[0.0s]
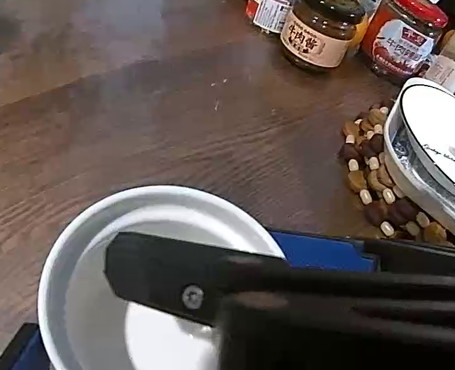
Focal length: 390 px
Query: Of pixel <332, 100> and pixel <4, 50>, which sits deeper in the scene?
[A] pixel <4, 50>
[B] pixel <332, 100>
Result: [B] pixel <332, 100>
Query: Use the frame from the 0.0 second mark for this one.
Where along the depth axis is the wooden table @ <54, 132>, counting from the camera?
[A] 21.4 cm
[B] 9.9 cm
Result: [A] 21.4 cm
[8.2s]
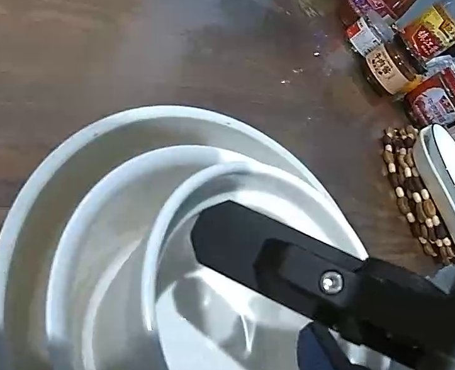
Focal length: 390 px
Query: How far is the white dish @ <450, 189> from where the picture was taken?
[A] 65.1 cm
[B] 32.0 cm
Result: [B] 32.0 cm
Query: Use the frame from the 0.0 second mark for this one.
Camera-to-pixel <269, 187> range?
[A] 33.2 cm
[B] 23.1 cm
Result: [B] 23.1 cm
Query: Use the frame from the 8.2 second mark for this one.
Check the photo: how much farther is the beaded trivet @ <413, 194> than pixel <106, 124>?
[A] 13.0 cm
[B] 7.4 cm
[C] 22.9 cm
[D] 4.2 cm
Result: [C] 22.9 cm
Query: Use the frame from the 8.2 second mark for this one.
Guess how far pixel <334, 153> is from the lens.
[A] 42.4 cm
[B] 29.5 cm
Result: [B] 29.5 cm
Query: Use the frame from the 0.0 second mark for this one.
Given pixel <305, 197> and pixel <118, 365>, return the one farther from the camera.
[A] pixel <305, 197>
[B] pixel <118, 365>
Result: [A] pixel <305, 197>
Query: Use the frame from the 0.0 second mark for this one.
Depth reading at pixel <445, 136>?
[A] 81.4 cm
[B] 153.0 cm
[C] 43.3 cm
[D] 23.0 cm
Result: [D] 23.0 cm
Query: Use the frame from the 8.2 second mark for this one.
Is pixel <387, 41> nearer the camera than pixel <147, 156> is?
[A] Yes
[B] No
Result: [B] No
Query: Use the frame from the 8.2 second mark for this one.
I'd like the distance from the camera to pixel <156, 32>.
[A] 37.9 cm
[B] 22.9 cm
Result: [B] 22.9 cm
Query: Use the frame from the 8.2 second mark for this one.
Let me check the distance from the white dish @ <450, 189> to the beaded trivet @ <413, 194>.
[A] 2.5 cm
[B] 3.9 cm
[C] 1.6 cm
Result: [B] 3.9 cm
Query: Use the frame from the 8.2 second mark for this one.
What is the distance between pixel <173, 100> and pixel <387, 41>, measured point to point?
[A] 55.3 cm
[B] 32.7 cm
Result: [B] 32.7 cm
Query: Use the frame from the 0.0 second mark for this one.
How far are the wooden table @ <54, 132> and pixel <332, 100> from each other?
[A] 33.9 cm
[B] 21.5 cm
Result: [B] 21.5 cm
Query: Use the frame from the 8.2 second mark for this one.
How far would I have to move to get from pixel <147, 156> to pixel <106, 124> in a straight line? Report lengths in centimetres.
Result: 1.5 cm.
